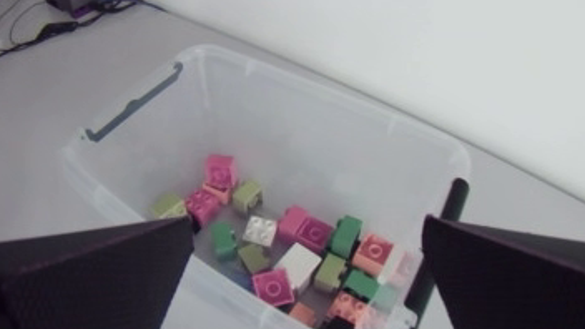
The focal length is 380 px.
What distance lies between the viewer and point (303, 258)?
36.7 cm

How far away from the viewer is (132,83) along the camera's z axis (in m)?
0.605

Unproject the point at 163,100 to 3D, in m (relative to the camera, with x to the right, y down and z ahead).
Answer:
(-0.126, -0.060, 0.351)

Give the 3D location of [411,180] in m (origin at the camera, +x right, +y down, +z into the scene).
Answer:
(0.101, 0.015, 0.312)

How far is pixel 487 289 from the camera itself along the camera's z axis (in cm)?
6.9

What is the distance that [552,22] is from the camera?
350 millimetres

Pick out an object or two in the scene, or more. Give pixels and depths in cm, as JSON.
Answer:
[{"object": "container", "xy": [128, 115], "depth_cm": 32.0}]

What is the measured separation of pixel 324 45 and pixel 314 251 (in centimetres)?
35.4

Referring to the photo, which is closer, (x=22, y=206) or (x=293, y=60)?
(x=22, y=206)

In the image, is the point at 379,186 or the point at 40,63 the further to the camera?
the point at 40,63

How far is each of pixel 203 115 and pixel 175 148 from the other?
0.048m

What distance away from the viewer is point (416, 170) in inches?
11.96

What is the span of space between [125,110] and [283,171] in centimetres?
17.1

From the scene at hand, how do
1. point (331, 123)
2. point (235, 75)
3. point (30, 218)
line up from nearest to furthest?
point (331, 123) < point (235, 75) < point (30, 218)

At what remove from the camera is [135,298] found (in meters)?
0.073

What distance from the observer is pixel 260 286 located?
0.333 m

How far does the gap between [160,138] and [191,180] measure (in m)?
0.079

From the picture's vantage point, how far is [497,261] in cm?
6.6
